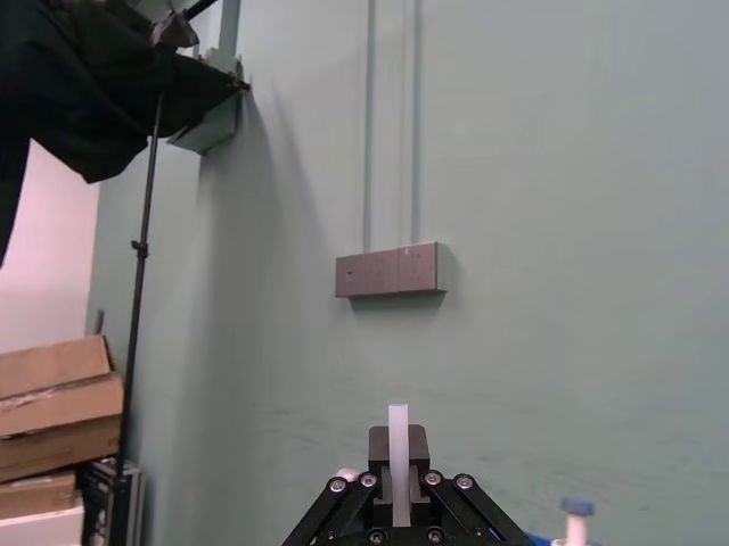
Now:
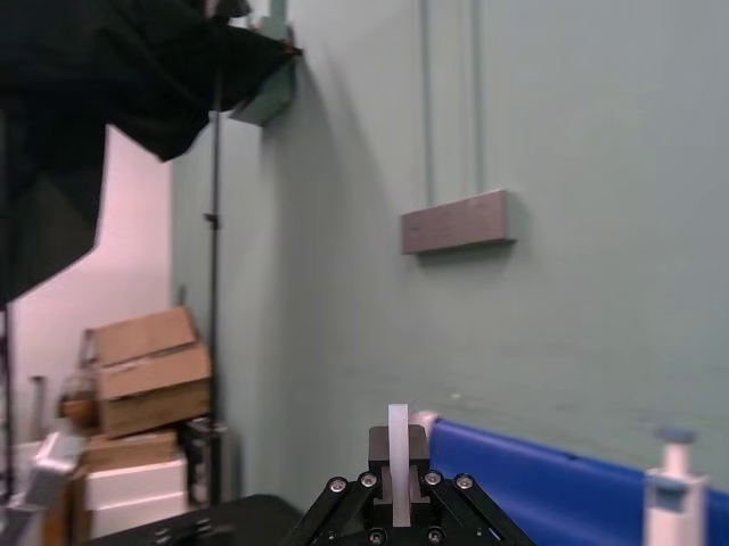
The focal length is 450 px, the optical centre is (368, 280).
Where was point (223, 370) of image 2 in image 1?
[138, 406]
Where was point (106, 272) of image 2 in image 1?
[13, 292]
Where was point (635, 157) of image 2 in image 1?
[554, 223]
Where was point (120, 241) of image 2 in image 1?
[33, 260]
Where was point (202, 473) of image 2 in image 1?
[103, 523]
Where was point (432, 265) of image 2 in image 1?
[364, 310]
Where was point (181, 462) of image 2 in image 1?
[81, 509]
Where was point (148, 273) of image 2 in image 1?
[63, 296]
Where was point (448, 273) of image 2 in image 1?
[380, 318]
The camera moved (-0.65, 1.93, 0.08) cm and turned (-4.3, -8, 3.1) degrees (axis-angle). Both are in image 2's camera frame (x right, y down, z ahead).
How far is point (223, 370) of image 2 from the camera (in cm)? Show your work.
In image 1: (138, 406)
Lens distortion: small
Without the rotation = (138, 406) rotated by (4.3, 8, -3.1) degrees = (221, 374)
Disparity in y = 374 - 370 = 4 px, too small to triangulate
Depth by eye ≈ 187.2 cm
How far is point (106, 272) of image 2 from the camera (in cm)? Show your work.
In image 1: (13, 292)
Lens distortion: small
Without the rotation = (13, 292) rotated by (4.3, 8, -3.1) degrees = (106, 274)
Disparity in y = 274 - 272 = 2 px, too small to triangulate
Depth by eye ≈ 236.3 cm
